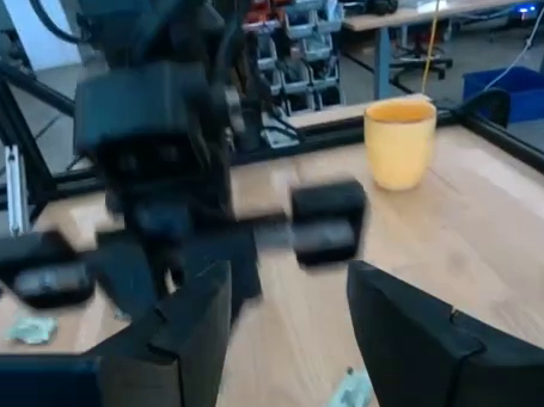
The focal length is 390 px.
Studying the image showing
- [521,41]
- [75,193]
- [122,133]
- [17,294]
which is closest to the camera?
[122,133]

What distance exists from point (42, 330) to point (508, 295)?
45.8 centimetres

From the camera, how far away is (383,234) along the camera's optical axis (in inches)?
18.01

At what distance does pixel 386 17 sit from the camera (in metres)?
2.115

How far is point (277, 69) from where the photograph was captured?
2199 mm

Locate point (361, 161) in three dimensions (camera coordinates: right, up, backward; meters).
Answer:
(0.139, 0.065, -0.615)

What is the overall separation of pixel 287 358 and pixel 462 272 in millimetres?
196

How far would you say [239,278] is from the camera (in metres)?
0.178

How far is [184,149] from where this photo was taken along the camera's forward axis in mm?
159

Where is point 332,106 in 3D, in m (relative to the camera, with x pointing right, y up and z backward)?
(0.358, 0.572, -2.324)

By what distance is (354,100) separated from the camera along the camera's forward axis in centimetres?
294.7

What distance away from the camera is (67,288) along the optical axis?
0.188 m

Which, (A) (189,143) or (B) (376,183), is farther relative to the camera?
(B) (376,183)

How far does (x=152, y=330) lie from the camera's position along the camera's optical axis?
0.064 meters

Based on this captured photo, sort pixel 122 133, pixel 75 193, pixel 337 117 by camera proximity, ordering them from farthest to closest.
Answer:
pixel 337 117 > pixel 75 193 > pixel 122 133

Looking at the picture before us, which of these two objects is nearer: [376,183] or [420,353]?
[420,353]

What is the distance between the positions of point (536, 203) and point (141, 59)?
477 millimetres

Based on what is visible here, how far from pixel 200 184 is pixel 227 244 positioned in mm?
34

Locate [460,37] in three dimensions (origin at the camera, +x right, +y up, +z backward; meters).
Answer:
(1.973, 1.741, -4.168)

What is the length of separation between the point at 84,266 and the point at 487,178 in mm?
516

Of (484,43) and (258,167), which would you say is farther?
(484,43)

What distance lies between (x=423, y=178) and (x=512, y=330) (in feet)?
0.855

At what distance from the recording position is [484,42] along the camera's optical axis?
3898 millimetres
